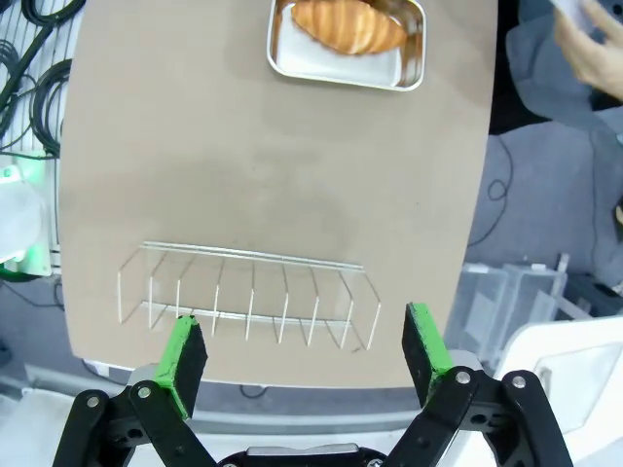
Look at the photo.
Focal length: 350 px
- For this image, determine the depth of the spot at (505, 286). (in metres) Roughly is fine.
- It's roughly 1.5 metres from the lens.
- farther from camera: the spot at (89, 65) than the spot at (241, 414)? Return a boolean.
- False
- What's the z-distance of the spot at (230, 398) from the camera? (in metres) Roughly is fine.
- Roughly 1.7 metres.
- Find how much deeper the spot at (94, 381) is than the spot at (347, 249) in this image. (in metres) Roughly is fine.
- Depth difference is 1.1 metres.
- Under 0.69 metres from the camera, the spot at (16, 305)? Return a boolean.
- False
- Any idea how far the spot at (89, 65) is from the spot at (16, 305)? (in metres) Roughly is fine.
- Estimated: 1.8 metres.
